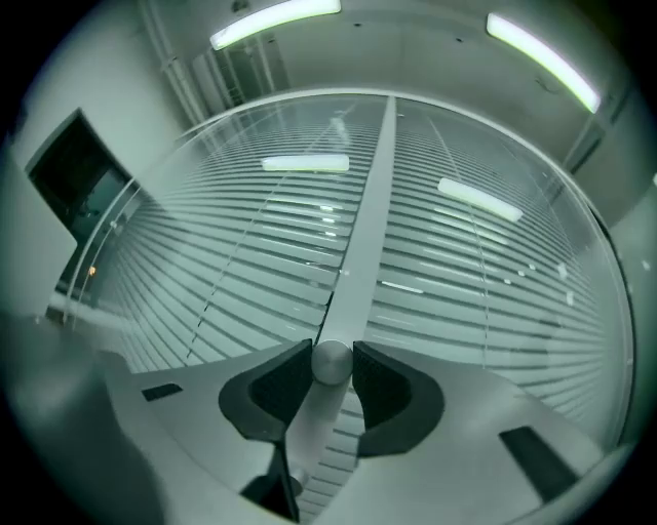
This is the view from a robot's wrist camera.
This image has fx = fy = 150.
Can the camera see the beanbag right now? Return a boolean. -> False
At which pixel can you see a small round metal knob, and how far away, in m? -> 331,362, 0.110 metres
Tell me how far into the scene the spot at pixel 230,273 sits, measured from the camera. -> 0.198 metres.
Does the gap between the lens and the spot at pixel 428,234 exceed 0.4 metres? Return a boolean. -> False
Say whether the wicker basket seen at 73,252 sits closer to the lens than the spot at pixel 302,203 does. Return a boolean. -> I don't see the wicker basket anywhere in the frame.
